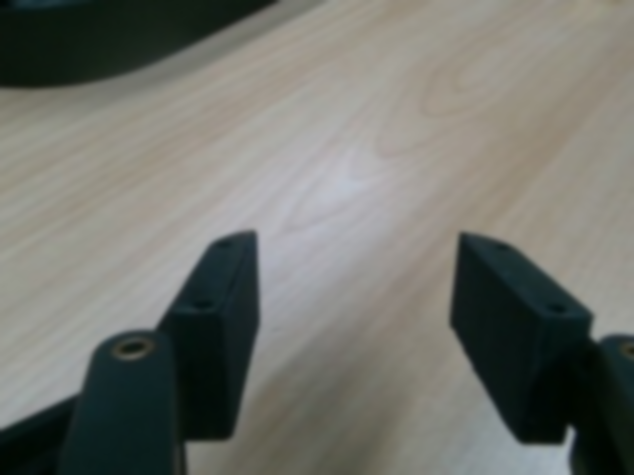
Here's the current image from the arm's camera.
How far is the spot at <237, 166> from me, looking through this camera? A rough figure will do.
158 mm, roughly.

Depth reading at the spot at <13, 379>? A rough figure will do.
I'd estimate 113 mm.

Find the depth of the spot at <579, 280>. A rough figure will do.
It's roughly 143 mm from the lens.

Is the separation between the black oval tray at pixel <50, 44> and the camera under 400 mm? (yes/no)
Yes

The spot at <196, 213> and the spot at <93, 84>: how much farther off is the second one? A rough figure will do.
Just about 30 mm.

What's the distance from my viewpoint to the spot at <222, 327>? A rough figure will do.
It's 71 mm away.

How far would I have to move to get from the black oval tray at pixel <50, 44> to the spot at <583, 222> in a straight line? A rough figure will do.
~191 mm

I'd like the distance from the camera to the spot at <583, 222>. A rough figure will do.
Estimated at 156 mm.

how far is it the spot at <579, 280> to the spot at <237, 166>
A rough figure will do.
Estimated: 114 mm.

